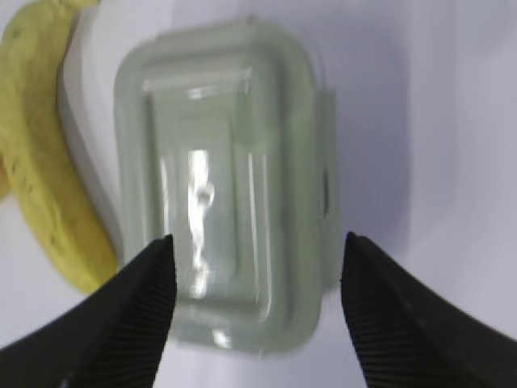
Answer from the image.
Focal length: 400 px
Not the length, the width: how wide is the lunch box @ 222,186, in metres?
around 0.112 m
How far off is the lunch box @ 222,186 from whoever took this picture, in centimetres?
around 17.6 cm
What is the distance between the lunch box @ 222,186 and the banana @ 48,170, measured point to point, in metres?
around 0.143 m
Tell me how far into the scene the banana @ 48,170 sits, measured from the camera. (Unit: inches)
around 10.1 in
